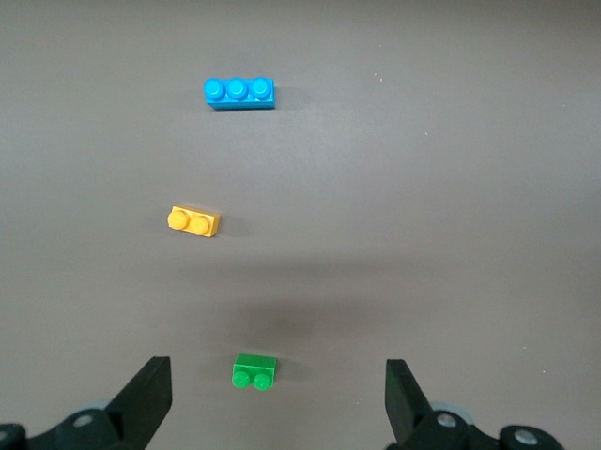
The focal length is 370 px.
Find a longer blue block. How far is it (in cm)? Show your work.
Location: (237, 93)
Opposite edges: (205, 94), (274, 92)
Apparent size = sqrt((274 - 205)^2 + (94 - 92)^2) = 69 px
Actual size ≈ 9.4 cm
Distance = focal length * actual size / apparent size = 370 * 9.4 / 69 = 50.4 cm
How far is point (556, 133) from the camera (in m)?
0.544
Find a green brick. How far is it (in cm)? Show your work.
Location: (254, 369)
Opposite edges: (233, 369), (274, 374)
Apparent size = sqrt((274 - 233)^2 + (374 - 369)^2) = 41 px
Actual size ≈ 6.4 cm
Distance = focal length * actual size / apparent size = 370 * 6.4 / 41 = 57.8 cm
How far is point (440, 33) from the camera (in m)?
0.529
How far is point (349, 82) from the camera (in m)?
0.537
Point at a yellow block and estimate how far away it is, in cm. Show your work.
Location: (194, 220)
Opposite edges: (169, 214), (216, 226)
Apparent size = sqrt((216 - 169)^2 + (226 - 214)^2) = 49 px
Actual size ≈ 6.8 cm
Distance = focal length * actual size / apparent size = 370 * 6.8 / 49 = 51.3 cm
